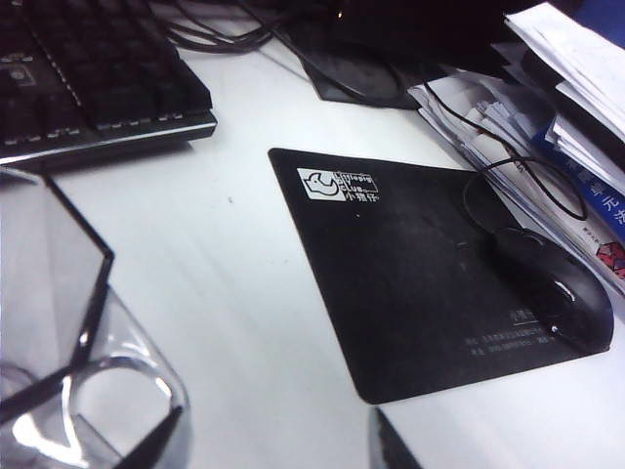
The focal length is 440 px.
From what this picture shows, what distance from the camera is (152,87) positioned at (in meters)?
0.26

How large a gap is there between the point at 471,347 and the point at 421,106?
0.31m

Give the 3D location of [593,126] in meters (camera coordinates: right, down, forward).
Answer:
(0.243, -0.098, 0.398)

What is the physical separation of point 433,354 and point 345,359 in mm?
64

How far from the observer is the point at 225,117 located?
1.163 feet

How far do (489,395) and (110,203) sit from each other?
0.830 feet

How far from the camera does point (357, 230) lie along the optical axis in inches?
12.86

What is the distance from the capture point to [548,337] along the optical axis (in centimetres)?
33.8

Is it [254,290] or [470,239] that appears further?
[470,239]

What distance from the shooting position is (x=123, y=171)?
27.2cm

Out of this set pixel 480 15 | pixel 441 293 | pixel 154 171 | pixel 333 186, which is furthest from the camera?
pixel 480 15

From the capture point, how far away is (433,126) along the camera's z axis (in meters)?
0.50

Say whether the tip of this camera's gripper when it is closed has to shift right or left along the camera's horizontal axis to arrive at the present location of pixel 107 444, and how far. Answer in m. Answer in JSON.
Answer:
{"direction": "left", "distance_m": 0.075}

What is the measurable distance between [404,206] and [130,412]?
25.9cm

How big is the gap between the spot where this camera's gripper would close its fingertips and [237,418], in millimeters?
120

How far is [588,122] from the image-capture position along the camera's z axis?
15.77 inches

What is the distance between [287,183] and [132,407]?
18.9cm

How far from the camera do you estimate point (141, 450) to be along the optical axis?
3.06 inches

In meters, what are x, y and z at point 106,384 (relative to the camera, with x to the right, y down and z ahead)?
(-0.091, 0.063, 0.189)

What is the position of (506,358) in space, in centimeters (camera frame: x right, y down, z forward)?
(12.6, 8.3, 30.3)

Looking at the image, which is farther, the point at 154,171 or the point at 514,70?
the point at 514,70

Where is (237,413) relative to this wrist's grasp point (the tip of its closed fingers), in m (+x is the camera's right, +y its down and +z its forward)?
(-0.029, 0.044, 0.109)

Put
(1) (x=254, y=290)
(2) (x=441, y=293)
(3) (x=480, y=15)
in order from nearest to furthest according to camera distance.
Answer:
(1) (x=254, y=290), (2) (x=441, y=293), (3) (x=480, y=15)

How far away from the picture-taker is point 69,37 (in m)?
0.25

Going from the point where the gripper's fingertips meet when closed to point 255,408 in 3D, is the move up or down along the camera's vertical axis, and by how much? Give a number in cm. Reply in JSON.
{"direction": "down", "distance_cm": 4.3}

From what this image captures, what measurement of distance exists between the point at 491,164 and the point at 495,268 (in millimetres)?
107

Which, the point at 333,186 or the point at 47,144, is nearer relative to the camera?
the point at 47,144
